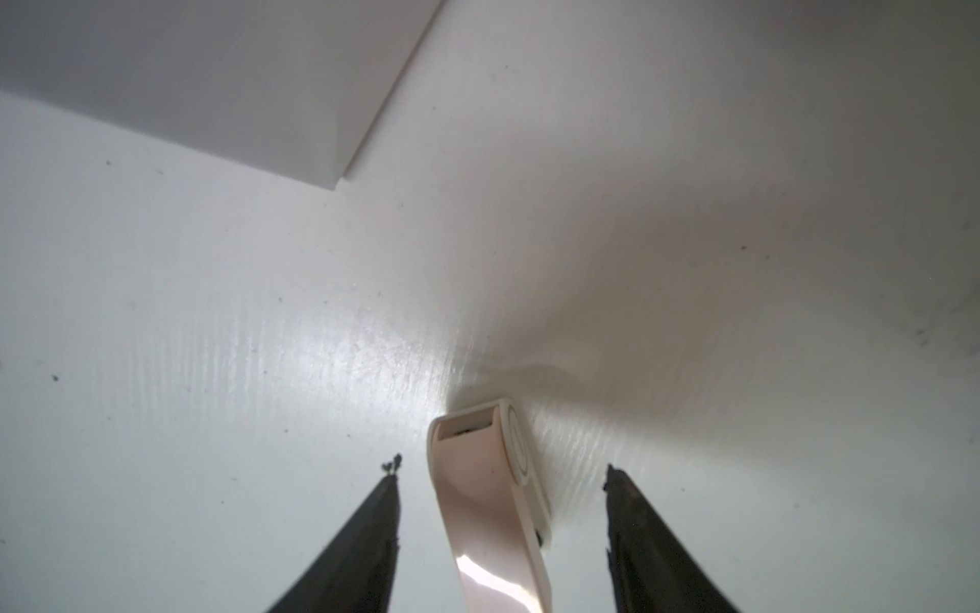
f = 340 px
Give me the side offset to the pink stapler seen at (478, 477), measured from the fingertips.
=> Left 0.6 cm
